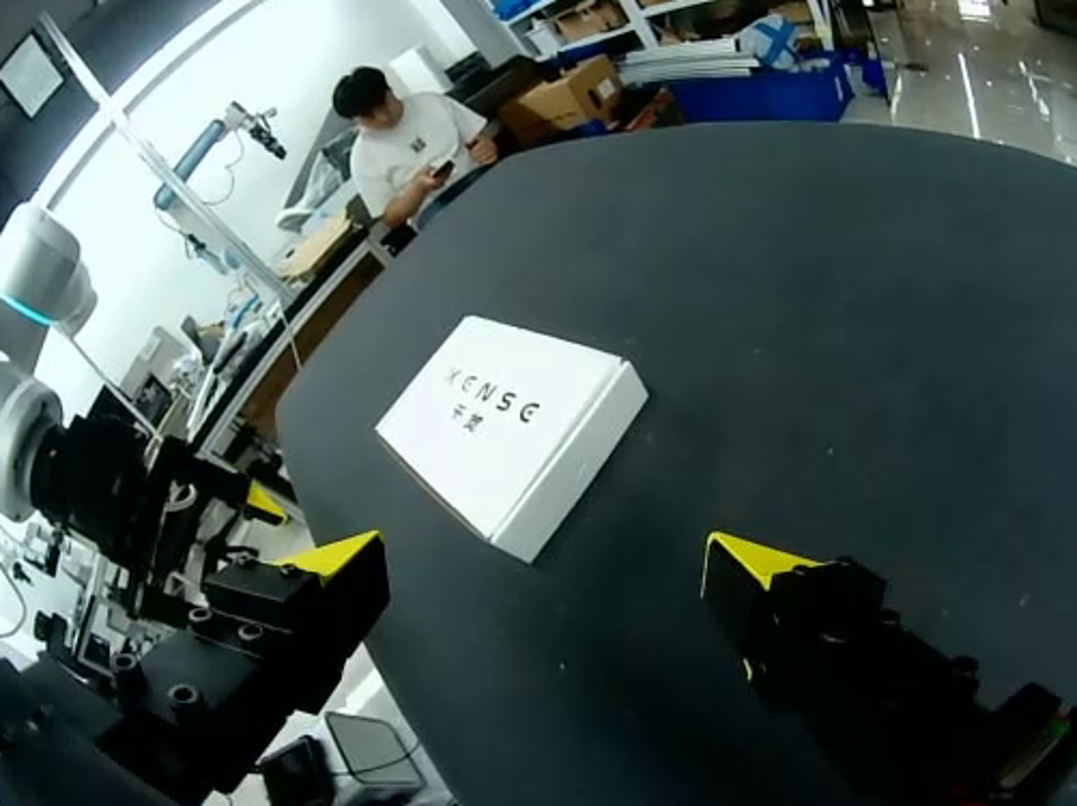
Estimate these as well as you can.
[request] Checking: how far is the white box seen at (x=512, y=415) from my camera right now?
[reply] The distance between the lens and the white box seen at (x=512, y=415) is 31.4 cm.
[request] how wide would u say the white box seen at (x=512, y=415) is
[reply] Side to side, the width of the white box seen at (x=512, y=415) is about 14.2 cm.
